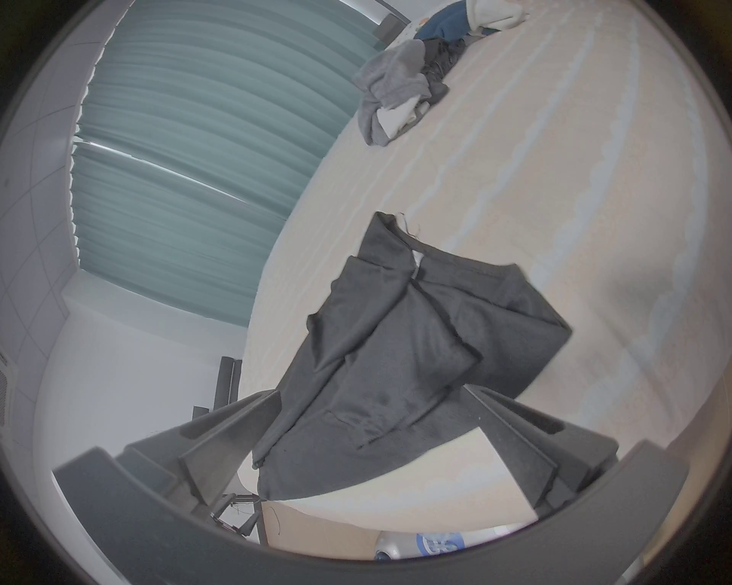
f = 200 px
Report the depth value at the surface at [390, 184].
0.284 m
distance camera the surface at [539, 380]
0.084 m
i need the depth for the surface at [244, 194]
1.355 m
In three-dimensional space, how far apart are the surface at [209, 400] and the surface at [347, 204]?
2.608 m
Using depth, how far is the surface at [539, 380] from the surface at [186, 263]?
2.479 m
